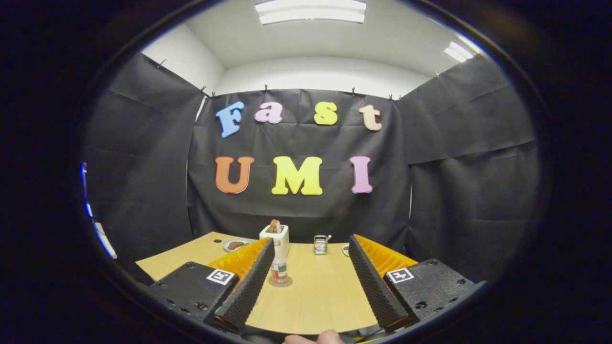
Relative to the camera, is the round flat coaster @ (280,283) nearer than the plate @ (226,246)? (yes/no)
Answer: yes
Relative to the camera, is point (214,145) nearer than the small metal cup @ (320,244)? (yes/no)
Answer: no
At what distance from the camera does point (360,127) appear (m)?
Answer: 1.157 metres
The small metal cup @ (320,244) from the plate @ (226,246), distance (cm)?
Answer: 53.1 centimetres
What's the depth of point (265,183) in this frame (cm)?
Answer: 106.4 centimetres
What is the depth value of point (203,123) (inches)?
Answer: 44.7 inches
